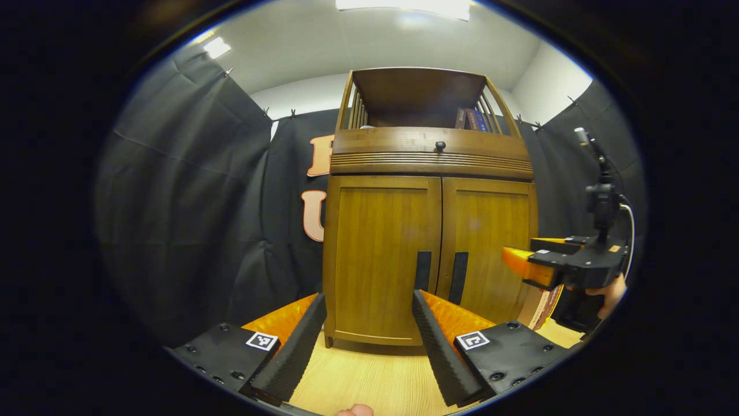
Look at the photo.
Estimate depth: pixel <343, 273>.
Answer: ~47.0 centimeters
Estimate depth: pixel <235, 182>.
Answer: ~87.9 centimeters
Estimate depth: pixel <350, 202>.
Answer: ~48.4 centimeters
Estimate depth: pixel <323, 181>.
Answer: ~108.7 centimeters
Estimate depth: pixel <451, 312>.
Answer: ~10.2 centimeters
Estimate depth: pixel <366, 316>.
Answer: ~45.1 centimeters
